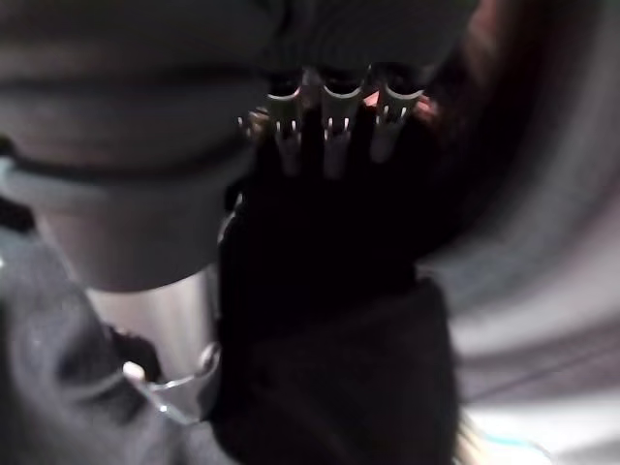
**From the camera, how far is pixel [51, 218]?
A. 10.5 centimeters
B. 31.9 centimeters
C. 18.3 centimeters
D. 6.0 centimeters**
D. 6.0 centimeters

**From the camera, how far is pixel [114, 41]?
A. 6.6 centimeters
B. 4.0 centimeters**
B. 4.0 centimeters

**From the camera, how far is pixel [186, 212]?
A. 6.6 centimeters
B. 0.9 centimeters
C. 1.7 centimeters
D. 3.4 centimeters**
A. 6.6 centimeters

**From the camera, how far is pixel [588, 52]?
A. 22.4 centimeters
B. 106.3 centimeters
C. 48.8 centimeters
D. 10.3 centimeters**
D. 10.3 centimeters

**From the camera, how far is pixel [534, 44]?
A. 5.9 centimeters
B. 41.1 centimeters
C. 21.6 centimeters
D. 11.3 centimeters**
D. 11.3 centimeters

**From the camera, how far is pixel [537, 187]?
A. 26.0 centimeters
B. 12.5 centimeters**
B. 12.5 centimeters

